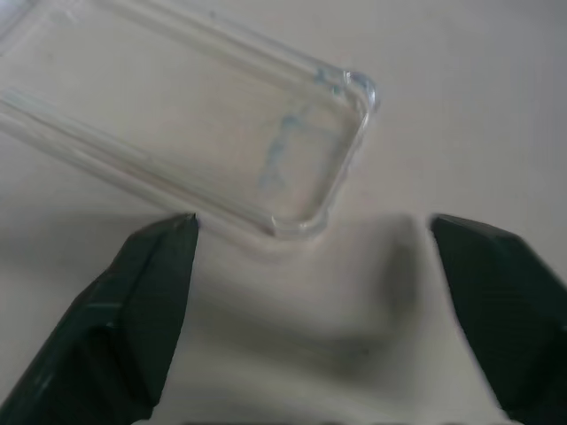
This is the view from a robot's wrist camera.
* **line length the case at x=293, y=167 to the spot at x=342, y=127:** 0.02 metres
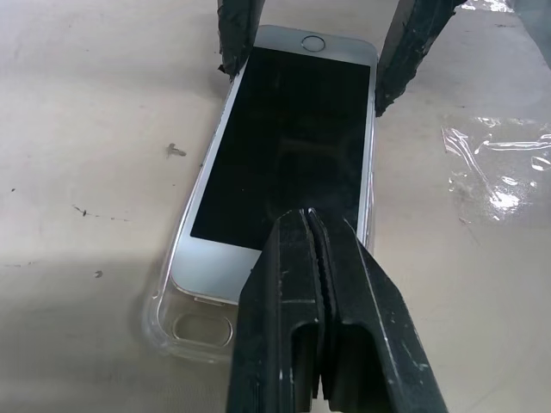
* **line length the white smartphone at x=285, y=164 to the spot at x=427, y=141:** 0.06 metres
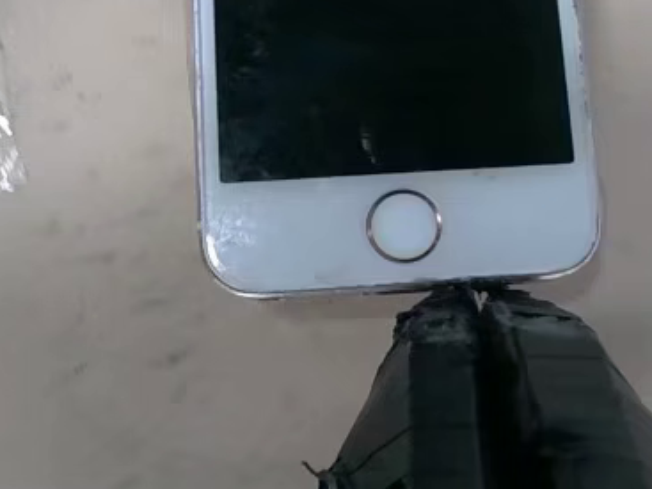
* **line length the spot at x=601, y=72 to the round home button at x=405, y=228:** 0.04 metres
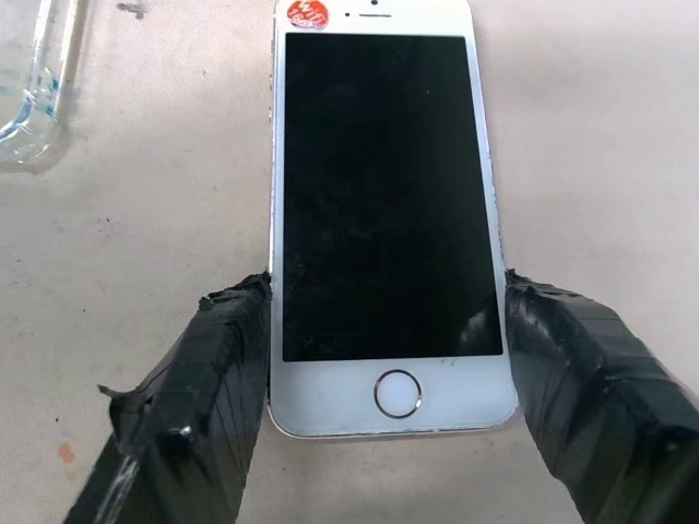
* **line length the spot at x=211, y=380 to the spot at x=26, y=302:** 0.07 metres
